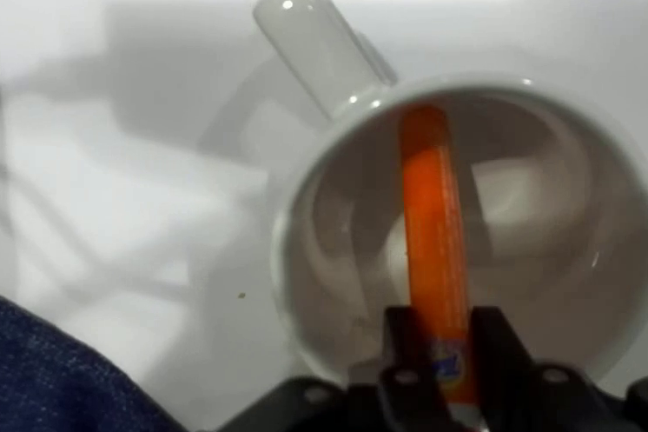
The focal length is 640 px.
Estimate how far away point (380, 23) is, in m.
0.218
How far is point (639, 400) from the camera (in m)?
0.118
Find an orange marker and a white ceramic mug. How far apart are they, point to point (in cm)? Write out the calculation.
Orange marker: at (430, 194), depth ≈ 17.9 cm
White ceramic mug: at (565, 218), depth ≈ 19.6 cm
Offset across the image ≈ 4.5 cm
Depth offset = 19.6 - 17.9 = 1.7 cm
Total distance = sqrt(offset across the image^2 + depth offset^2) = sqrt(4.5^2 + 1.7^2) = 4.8 cm
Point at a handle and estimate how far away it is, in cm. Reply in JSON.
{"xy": [303, 24], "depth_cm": 14.9}
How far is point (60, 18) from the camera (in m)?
0.226
